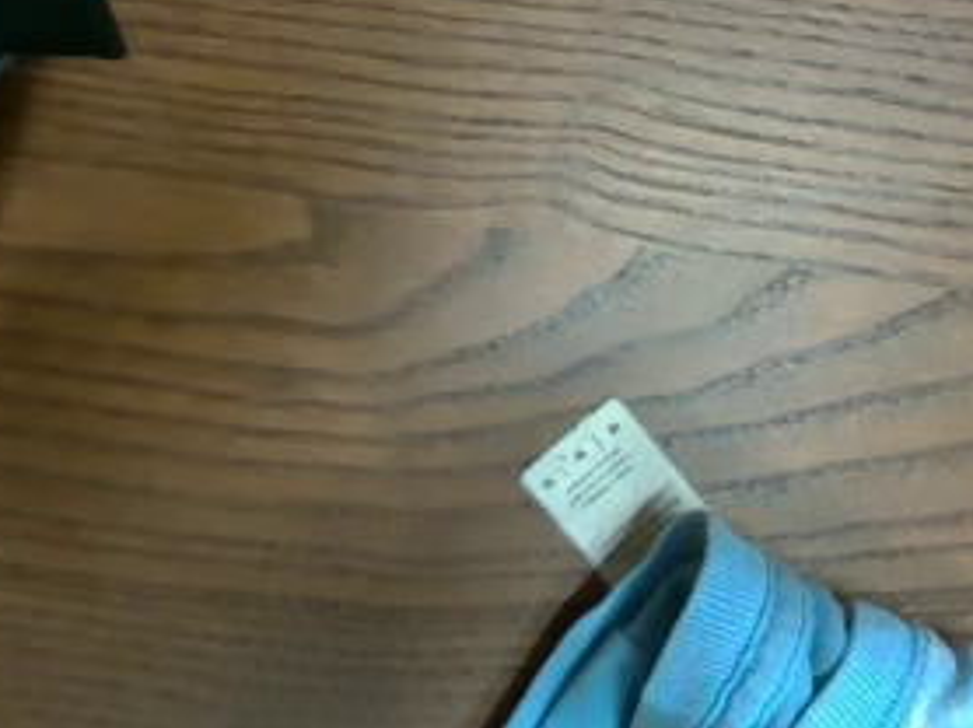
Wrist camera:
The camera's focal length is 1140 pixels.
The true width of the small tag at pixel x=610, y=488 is 2.6 centimetres.
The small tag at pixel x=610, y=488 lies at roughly 23.8 centimetres from the camera.
